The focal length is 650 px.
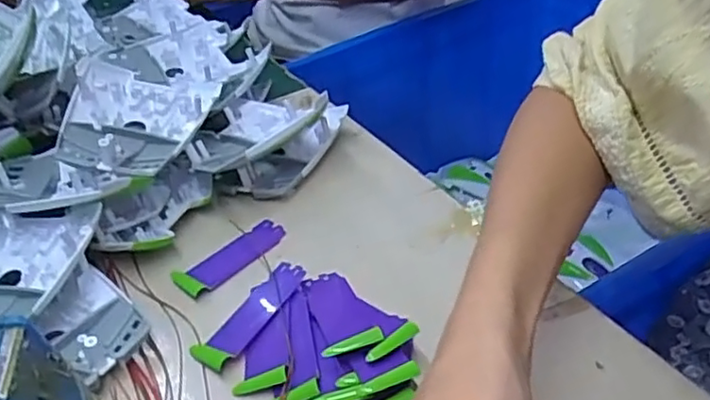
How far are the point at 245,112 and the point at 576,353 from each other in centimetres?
31.5

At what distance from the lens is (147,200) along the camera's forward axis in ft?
1.458

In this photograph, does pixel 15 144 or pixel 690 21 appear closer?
pixel 690 21

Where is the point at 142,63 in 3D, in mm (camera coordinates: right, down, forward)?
(-175, -112, 531)

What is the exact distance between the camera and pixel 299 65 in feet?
2.503

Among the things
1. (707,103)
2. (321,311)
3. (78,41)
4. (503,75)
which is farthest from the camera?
(503,75)

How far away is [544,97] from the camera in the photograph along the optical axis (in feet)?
1.250

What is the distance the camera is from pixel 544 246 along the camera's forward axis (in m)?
0.306

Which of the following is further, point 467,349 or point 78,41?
point 78,41

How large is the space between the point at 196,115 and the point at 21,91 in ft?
0.442

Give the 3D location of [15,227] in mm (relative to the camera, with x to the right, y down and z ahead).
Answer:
(-215, 18, 408)

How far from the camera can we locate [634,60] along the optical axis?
321mm

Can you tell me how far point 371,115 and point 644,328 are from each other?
47.2 centimetres

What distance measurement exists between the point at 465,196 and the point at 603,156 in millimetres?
590

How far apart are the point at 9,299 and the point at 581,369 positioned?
316 mm

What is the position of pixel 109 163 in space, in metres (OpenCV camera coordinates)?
(-0.159, -0.024, 0.418)

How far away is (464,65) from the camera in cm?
87.4

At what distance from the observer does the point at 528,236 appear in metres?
0.299

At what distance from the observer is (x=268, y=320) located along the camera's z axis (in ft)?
1.202

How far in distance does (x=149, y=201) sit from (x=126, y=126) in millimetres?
55

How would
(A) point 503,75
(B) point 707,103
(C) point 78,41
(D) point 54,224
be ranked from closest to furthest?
(B) point 707,103 < (D) point 54,224 < (C) point 78,41 < (A) point 503,75

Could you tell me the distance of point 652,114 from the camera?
1.082 feet
